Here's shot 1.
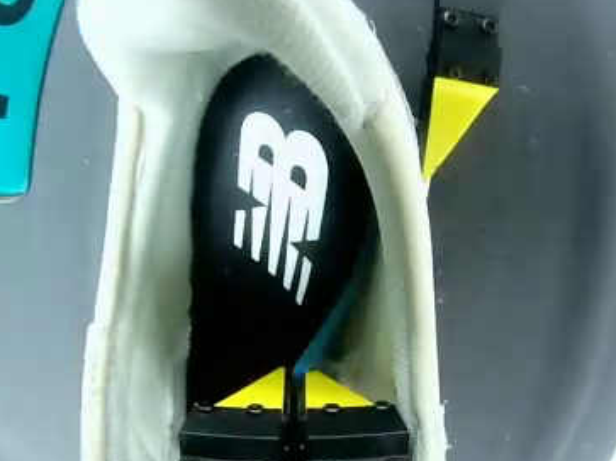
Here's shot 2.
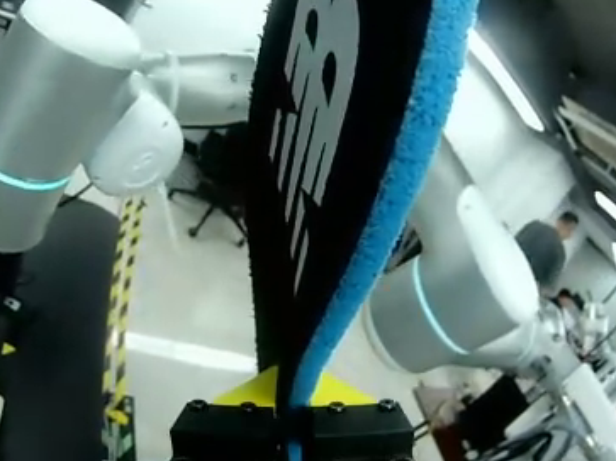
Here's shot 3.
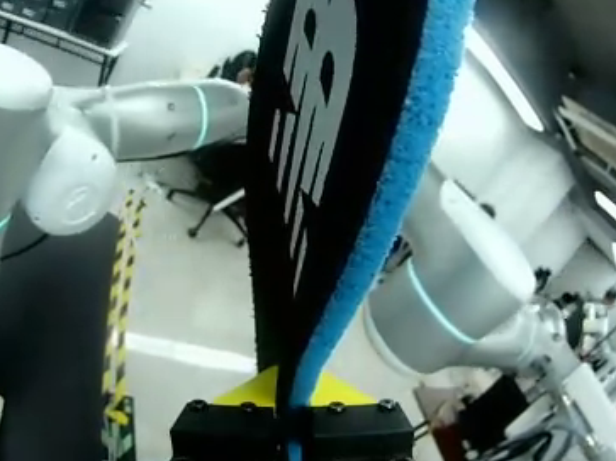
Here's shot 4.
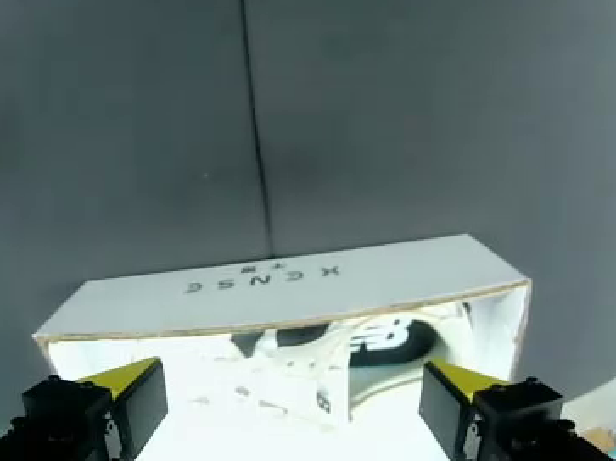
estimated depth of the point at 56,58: 9.5 inches.
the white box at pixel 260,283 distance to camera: 10.5 inches.
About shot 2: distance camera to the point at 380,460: 2.8 inches.
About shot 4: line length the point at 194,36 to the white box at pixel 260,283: 8.1 inches.
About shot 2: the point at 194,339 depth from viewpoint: 65.5 inches.
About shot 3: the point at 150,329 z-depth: 60.5 inches.
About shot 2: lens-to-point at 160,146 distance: 10.6 inches.
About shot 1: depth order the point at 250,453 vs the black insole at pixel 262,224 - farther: The black insole at pixel 262,224.
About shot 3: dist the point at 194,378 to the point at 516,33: 155.4 inches.
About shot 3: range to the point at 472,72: 135.5 inches.
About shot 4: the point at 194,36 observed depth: 9.8 inches.
